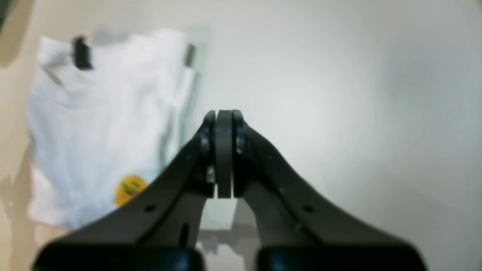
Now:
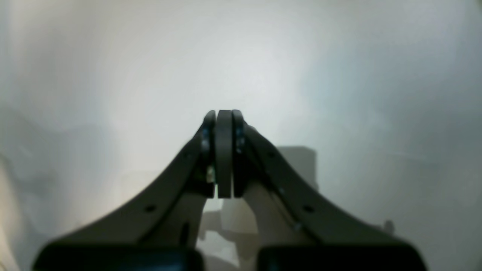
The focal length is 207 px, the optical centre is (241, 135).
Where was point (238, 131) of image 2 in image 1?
on the gripper
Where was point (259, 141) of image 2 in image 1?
on the gripper
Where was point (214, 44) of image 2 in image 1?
[354, 166]
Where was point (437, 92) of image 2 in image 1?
out of view
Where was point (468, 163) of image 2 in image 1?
out of view
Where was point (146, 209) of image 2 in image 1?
on the gripper
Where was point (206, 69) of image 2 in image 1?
[342, 185]
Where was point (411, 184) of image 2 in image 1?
out of view
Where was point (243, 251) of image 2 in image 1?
out of view
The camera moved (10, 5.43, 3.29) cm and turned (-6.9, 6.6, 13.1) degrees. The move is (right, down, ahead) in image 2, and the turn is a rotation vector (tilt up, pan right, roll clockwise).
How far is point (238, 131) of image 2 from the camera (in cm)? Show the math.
Match in image 1: it moves with the camera, so can't triangulate
Depth by eye: about 9.6 cm
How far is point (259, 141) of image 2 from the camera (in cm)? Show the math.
Match in image 1: it moves with the camera, so can't triangulate
Depth by eye: about 9.2 cm
